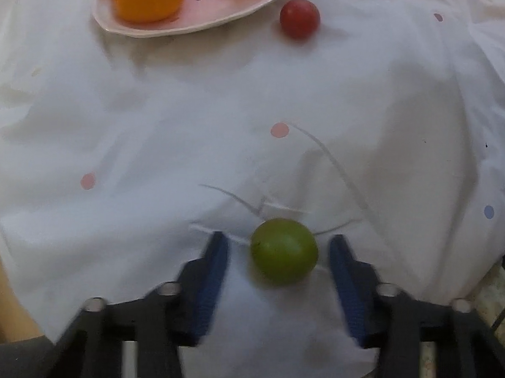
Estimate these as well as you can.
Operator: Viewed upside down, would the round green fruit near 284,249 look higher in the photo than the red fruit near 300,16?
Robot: yes
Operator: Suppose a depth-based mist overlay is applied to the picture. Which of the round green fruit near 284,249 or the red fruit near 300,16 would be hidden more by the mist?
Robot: the red fruit
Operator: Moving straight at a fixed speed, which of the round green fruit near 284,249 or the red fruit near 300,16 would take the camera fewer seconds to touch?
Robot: the round green fruit
